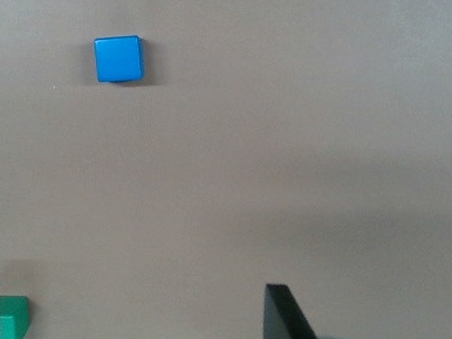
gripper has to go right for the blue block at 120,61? no
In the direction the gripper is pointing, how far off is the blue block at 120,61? 36.2 centimeters
